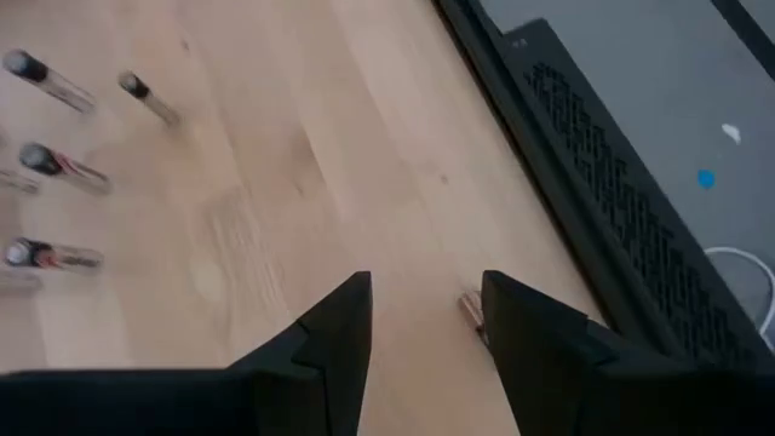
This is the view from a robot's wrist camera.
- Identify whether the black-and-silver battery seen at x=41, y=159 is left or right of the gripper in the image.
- Left, judging by the image.
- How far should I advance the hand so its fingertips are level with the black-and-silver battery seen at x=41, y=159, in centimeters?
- Around 10.4 centimeters forward.
